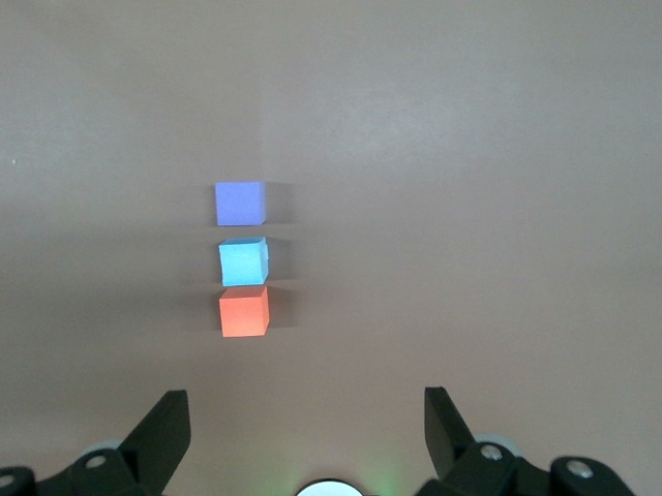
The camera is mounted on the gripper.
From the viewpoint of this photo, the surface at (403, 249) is 25 in away.
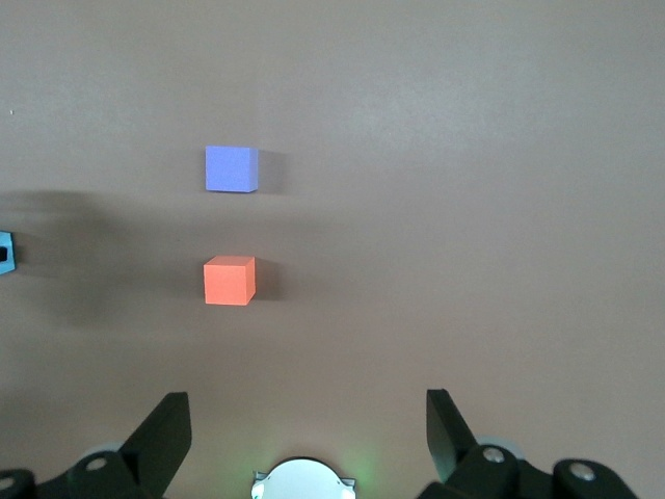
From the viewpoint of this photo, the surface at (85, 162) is 24 in away.
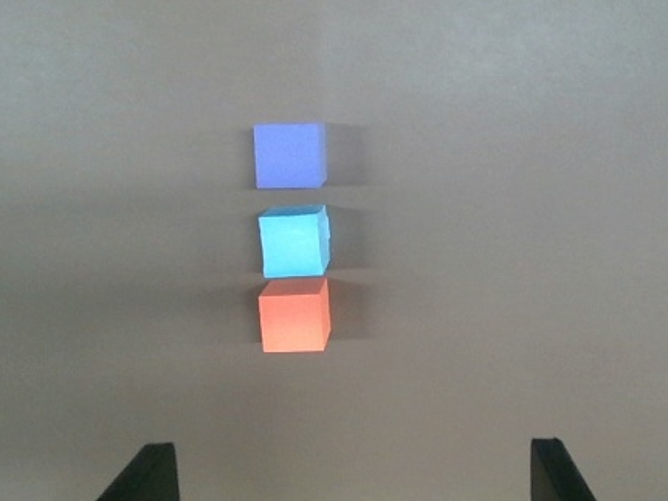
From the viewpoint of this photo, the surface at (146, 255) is 27 in away.
